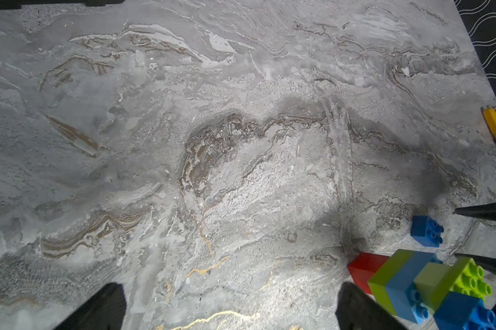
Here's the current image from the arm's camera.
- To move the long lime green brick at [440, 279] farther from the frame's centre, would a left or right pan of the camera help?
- left
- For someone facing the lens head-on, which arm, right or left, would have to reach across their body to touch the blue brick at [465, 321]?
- right
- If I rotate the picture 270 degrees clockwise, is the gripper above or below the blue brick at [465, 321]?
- below
